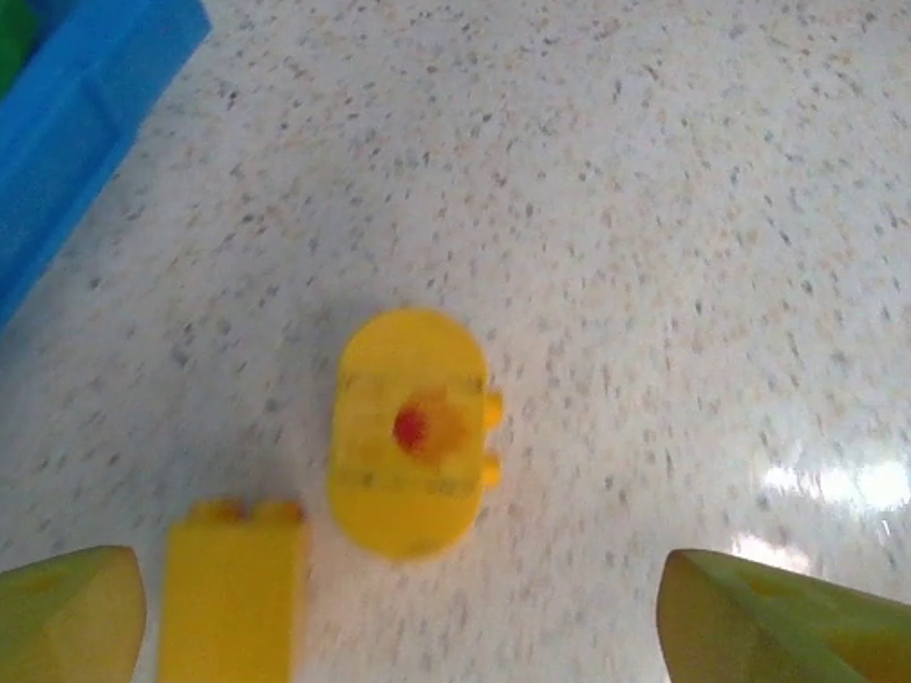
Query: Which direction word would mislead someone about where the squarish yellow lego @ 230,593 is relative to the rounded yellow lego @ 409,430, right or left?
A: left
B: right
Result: B
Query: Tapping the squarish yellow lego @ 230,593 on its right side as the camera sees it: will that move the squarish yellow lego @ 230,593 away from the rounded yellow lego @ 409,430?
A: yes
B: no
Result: A
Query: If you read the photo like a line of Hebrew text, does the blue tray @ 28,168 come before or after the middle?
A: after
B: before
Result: A
